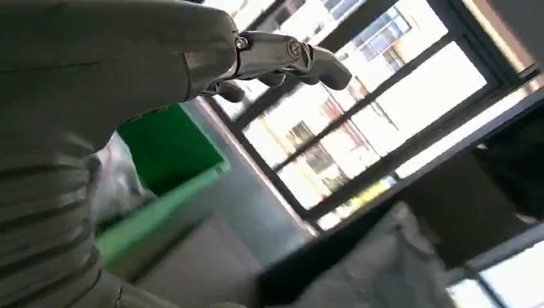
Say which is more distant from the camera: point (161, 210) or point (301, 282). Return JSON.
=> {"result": "point (301, 282)"}
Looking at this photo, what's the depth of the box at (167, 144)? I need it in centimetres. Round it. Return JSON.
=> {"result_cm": 44}
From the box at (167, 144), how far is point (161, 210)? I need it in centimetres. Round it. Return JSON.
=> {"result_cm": 18}
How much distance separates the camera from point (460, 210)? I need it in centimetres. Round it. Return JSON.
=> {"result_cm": 33}
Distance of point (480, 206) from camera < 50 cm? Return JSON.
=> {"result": true}
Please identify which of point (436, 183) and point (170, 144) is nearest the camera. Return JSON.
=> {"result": "point (436, 183)"}
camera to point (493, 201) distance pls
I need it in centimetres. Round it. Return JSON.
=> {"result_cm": 32}
